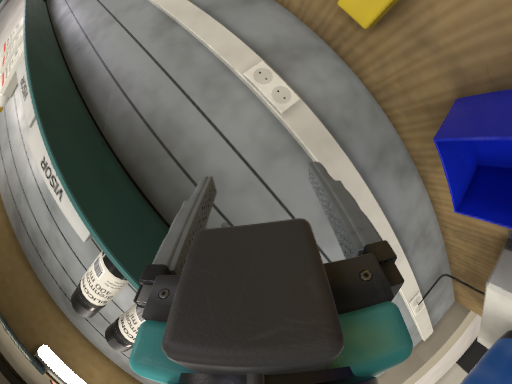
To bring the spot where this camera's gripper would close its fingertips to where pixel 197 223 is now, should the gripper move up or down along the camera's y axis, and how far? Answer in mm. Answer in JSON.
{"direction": "down", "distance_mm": 31}

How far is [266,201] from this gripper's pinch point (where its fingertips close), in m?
0.21

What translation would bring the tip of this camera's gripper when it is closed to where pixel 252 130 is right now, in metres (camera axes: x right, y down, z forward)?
(-0.011, -0.105, 0.199)

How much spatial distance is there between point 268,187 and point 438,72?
0.39 meters

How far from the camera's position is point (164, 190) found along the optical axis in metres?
0.37

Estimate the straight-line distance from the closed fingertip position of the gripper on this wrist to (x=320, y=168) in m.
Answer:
0.05

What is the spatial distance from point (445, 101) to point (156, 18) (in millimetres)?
660

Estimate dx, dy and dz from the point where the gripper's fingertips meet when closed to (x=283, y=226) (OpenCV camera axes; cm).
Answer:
(0.2, 2.1, -12.0)

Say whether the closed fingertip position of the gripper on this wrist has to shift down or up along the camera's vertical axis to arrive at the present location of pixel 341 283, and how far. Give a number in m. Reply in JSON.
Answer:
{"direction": "down", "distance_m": 0.040}

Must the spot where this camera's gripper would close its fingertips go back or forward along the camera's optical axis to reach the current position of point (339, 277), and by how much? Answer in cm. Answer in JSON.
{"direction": "back", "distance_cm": 11.4}

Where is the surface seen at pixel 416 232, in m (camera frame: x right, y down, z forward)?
(0.440, 0.111, 0.415)

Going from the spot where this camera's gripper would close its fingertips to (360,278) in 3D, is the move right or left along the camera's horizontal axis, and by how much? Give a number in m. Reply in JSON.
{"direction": "right", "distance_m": 0.028}

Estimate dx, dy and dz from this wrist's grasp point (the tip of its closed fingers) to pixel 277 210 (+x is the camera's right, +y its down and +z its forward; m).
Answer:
(0.037, 0.048, 0.215)

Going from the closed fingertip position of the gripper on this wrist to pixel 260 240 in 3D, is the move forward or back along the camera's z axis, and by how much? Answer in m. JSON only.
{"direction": "back", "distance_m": 0.123}

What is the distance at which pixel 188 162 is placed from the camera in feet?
1.20

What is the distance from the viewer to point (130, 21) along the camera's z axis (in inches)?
12.52

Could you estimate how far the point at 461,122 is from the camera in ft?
0.49

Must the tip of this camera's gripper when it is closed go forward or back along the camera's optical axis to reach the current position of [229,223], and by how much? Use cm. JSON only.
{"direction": "forward", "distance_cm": 21.1}

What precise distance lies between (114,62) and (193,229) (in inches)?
20.10

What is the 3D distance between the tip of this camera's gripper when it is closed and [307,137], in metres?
0.23
